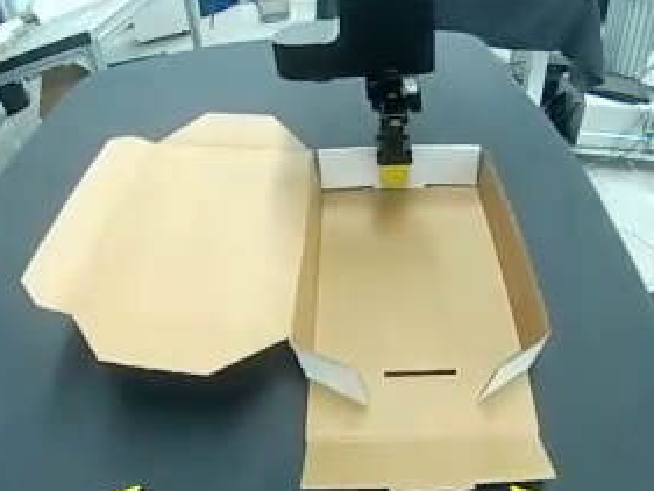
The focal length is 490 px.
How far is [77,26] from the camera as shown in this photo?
1.209 metres

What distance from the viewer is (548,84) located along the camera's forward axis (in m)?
1.703

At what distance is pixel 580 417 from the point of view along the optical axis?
0.260 m

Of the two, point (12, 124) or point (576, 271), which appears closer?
point (576, 271)

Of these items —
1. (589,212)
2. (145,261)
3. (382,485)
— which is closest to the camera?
(382,485)

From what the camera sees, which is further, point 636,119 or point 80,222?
point 636,119

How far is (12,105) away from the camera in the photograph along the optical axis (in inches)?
108.60

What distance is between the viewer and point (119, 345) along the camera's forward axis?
0.254 metres

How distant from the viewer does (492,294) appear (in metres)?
0.336

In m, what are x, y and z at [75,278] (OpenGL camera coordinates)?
(-0.161, -0.016, -0.285)

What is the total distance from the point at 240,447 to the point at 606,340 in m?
0.257

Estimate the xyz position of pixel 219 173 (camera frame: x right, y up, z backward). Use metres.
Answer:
(-0.082, 0.057, -0.370)

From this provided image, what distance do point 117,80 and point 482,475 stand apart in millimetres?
779

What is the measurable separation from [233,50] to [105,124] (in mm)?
257

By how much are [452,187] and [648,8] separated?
177.2cm

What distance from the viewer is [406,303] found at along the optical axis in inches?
13.25

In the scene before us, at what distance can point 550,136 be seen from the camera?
49.7 cm
